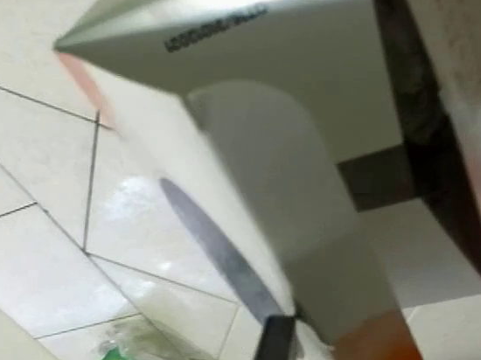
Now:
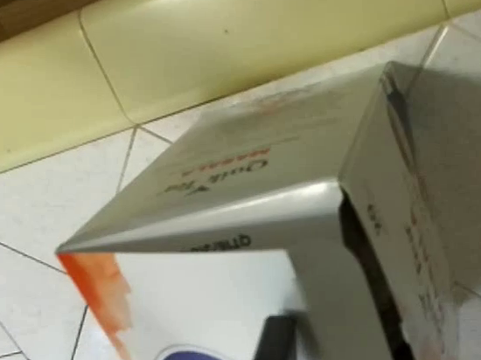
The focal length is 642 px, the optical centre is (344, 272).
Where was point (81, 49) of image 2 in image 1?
out of view
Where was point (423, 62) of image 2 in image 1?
out of view
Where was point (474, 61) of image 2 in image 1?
out of view
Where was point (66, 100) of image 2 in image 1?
out of view
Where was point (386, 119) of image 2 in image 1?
out of view
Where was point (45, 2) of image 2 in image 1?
out of view
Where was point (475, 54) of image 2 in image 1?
out of view
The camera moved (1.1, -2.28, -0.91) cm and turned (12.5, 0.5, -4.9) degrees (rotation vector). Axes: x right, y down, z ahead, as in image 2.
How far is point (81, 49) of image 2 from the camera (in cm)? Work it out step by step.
Match in image 1: out of view, so can't triangulate
Depth by eye ≈ 28.9 cm
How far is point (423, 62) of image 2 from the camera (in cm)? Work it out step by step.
Match in image 1: out of view, so can't triangulate
Depth by eye ≈ 27.3 cm
